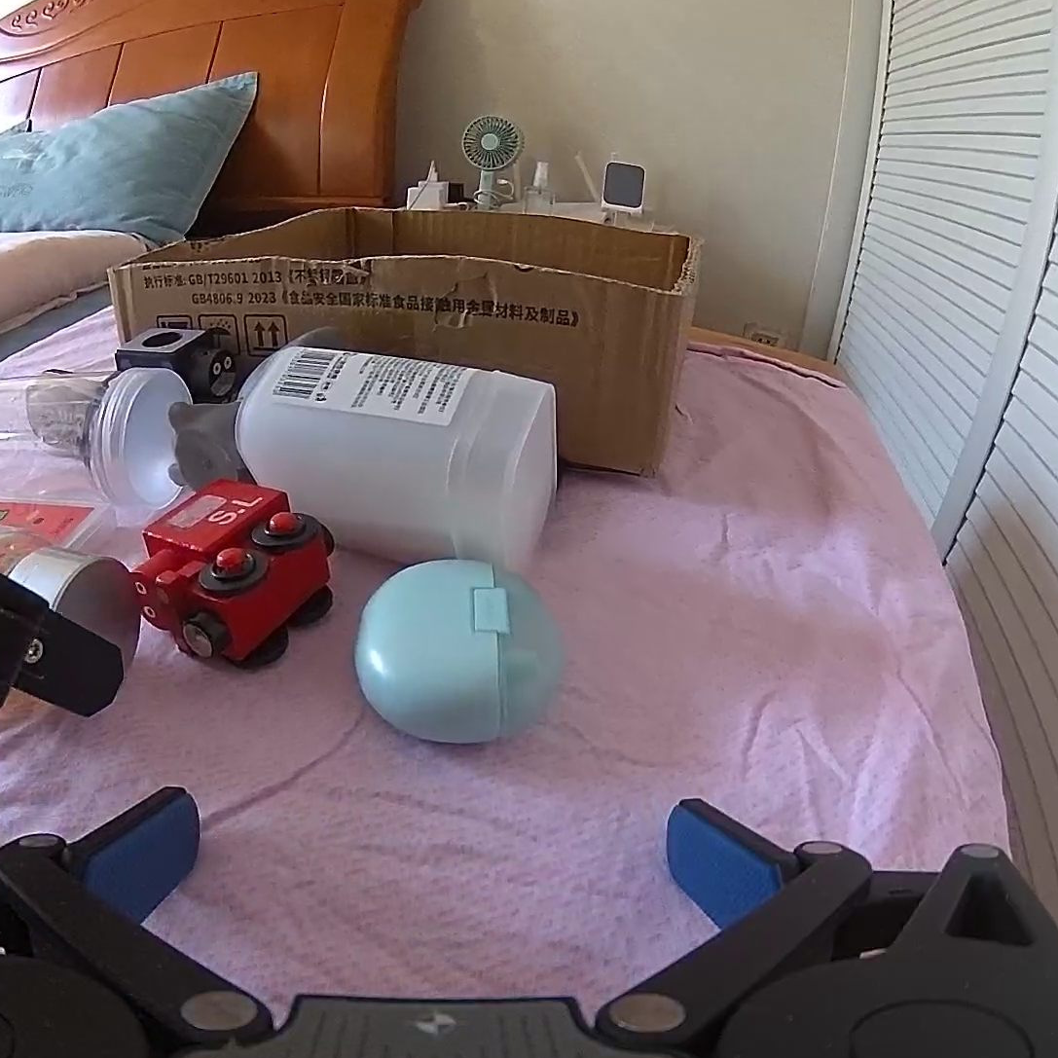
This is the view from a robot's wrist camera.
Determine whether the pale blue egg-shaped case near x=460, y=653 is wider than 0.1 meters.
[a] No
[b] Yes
a

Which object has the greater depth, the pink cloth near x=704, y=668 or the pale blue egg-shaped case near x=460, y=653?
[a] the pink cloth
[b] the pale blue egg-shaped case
a

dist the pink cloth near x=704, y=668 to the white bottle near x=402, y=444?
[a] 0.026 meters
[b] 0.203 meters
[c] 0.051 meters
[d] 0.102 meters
d

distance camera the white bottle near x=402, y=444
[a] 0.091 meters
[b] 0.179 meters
b

